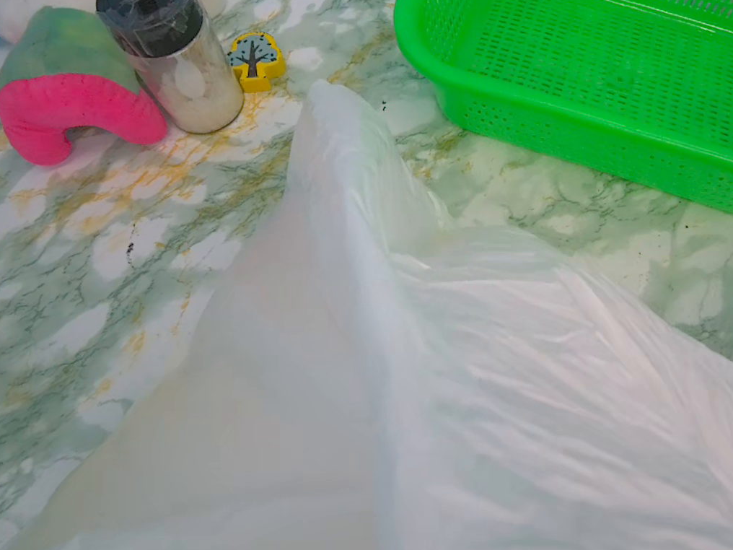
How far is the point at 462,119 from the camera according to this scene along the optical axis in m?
0.395

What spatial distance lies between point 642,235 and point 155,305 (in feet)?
1.255

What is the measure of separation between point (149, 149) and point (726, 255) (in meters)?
0.488

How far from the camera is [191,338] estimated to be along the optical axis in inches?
14.97

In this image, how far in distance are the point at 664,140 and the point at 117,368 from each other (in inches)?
15.83

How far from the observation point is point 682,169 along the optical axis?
32.4 centimetres

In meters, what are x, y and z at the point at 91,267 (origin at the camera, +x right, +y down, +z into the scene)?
(-0.205, -0.008, 0.410)

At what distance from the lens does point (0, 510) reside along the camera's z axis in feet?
1.173

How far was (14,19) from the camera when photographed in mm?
424

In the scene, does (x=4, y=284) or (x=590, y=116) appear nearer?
(x=590, y=116)

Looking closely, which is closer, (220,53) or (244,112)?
(220,53)

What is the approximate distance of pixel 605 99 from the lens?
0.410 metres

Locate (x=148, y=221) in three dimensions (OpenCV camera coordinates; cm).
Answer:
(-16.9, -4.3, 41.8)

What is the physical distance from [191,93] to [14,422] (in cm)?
24.7

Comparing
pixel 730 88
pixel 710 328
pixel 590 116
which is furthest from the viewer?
pixel 730 88

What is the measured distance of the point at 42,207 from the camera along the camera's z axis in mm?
433

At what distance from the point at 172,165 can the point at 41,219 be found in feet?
0.340

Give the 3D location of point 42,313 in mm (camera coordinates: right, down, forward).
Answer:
(-232, 24, 401)

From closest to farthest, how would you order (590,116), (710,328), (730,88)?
(590,116) → (710,328) → (730,88)

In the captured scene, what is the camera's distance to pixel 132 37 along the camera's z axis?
348 millimetres

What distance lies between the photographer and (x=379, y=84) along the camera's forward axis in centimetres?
44.4

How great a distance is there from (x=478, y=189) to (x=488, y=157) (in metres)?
0.031
